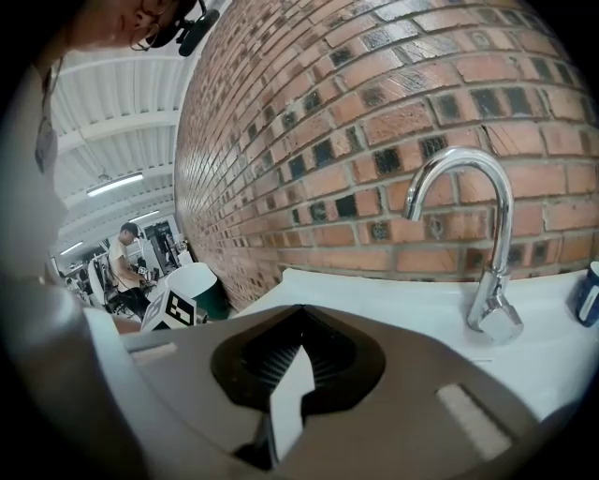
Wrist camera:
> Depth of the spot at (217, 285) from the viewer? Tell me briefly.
61.7 in or so.
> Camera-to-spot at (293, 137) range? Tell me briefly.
About 11.8 in.
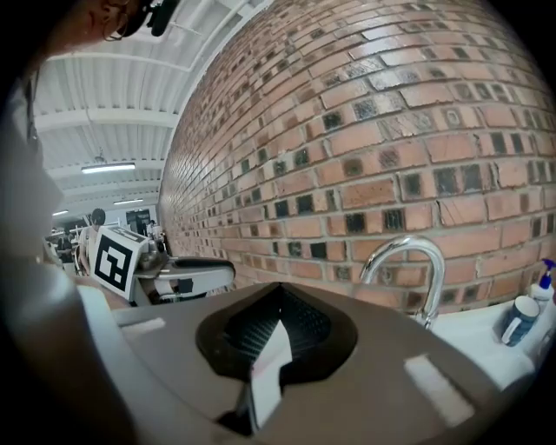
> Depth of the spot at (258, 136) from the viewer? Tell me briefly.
15.6 in or so.
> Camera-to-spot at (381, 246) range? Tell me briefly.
About 6.6 in.
